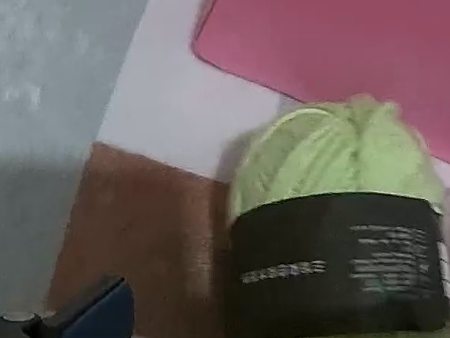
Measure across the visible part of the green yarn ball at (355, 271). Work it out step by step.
True span ≈ 7.0 cm
Edge pixels: (225, 279), (448, 266)
Span in the image = sqrt((448 - 225)^2 + (279 - 266)^2) = 223 px
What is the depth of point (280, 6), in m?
0.22
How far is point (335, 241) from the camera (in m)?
0.17
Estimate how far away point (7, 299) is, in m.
0.18
